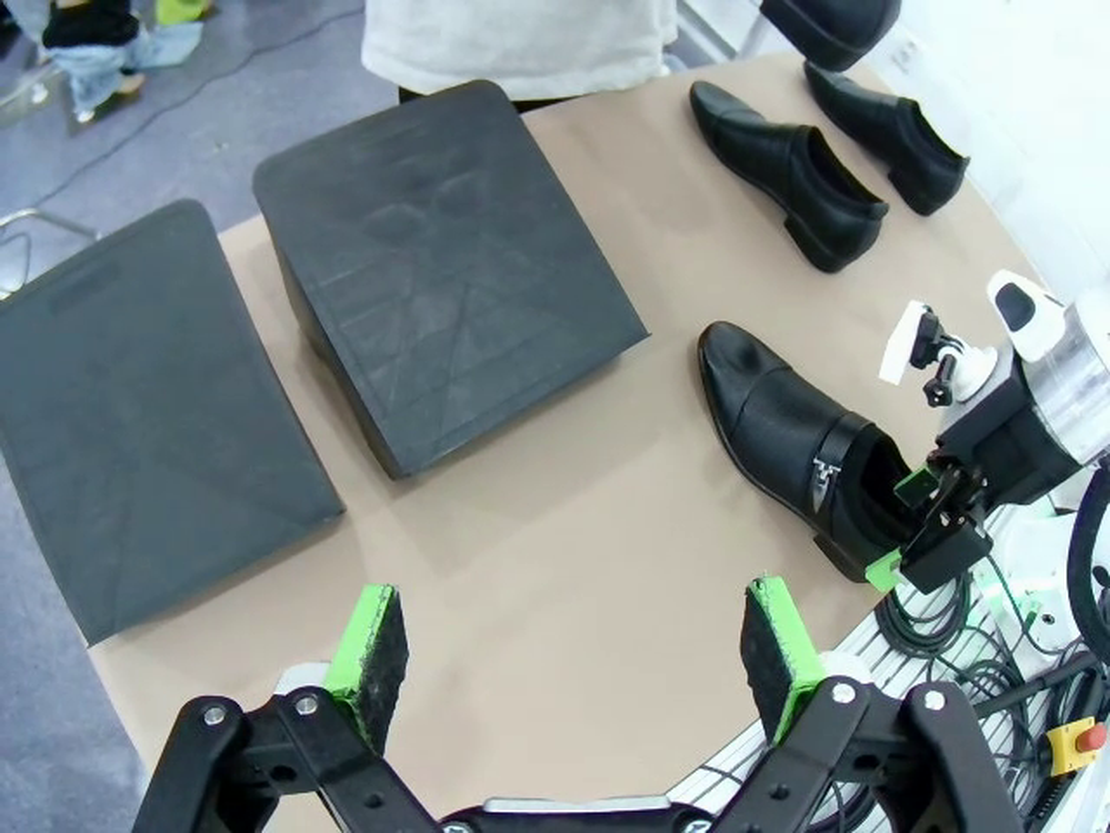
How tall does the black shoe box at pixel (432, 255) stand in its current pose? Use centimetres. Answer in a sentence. In this pose, the height of the black shoe box at pixel (432, 255) is 11.9 cm.
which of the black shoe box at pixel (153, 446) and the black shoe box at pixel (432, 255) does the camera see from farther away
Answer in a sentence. Between the black shoe box at pixel (153, 446) and the black shoe box at pixel (432, 255), the one lying at greater depth is the black shoe box at pixel (432, 255).
